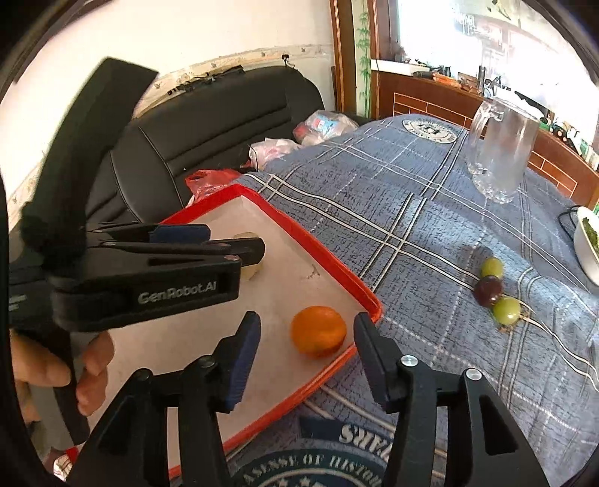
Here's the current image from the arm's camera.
Check whether the orange @ x=319, y=330 measures more than 17 mm from side to side. Return a boolean. true
Can you measure the red-rimmed white tray @ x=300, y=274 to the dark red date-like fruit @ x=487, y=291? I need it in millimeters. approx. 166 mm
